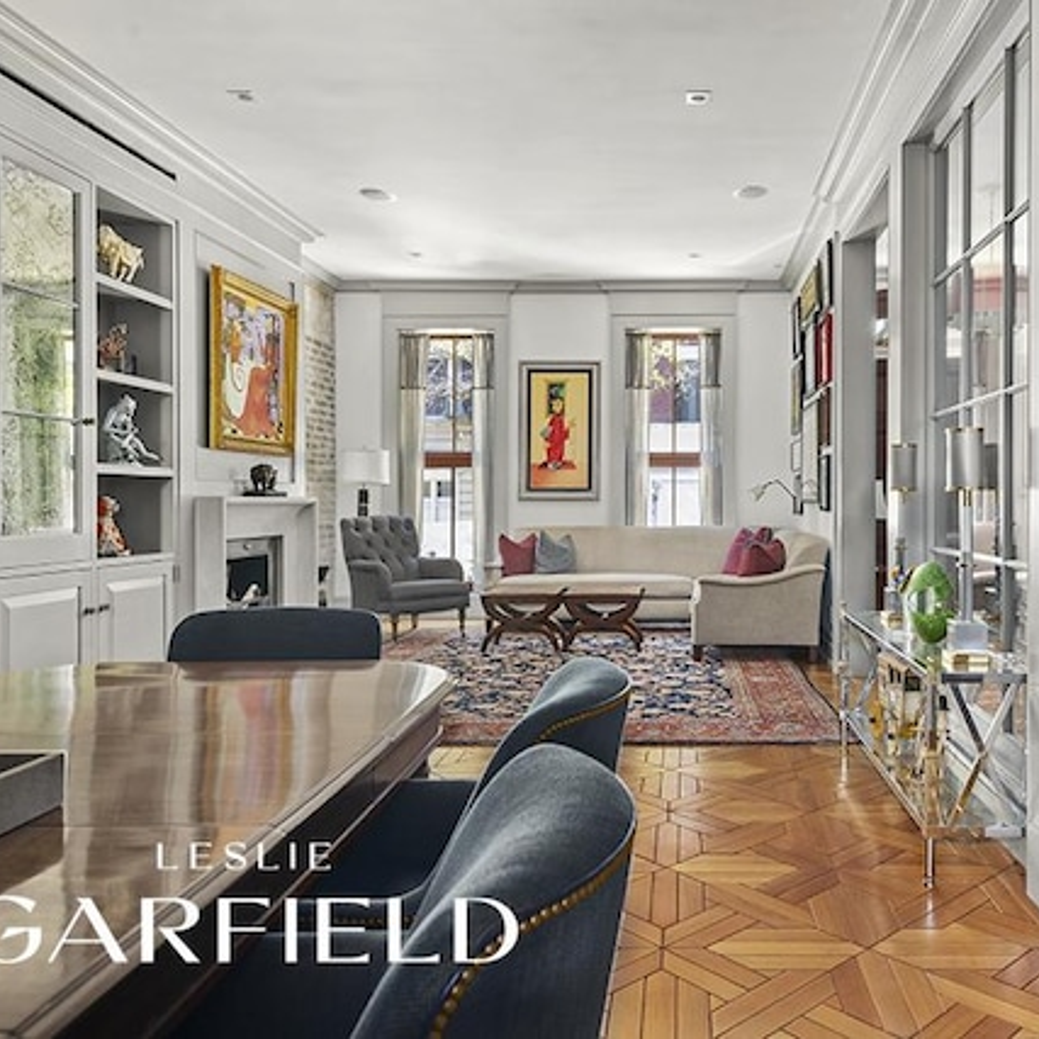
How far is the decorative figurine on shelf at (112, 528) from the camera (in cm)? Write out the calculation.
Opposite edges: (111, 496), (114, 557)
True size ≈ 30.0 cm
Size in the image = √((114 − 111)² + (557 − 496)²) = 61 px
Focal length ≈ 1050 px
Depth = focal length × true size / size in the image = 1050 × 30.0 / 61 = 516.4 cm
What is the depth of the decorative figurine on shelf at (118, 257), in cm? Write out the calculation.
Opposite edges: (111, 226), (111, 278)
True size ≈ 25.8 cm
Size in the image = 278 − 226 = 52 px
Depth = focal length × true size / size in the image = 1050 × 25.8 / 52 = 521.0 cm
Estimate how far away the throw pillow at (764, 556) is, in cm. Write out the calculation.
Opposite edges: (737, 566), (787, 558)
True size ≈ 33.8 cm
Size in the image = √((787 − 737)² + (566 − 558)²) = 51 px
Depth = focal length × true size / size in the image = 1050 × 33.8 / 51 = 695.9 cm
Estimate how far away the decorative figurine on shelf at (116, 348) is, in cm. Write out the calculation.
Opposite edges: (118, 322), (118, 373)
True size ≈ 25.4 cm
Size in the image = 373 − 322 = 51 px
Depth = focal length × true size / size in the image = 1050 × 25.4 / 51 = 522.9 cm
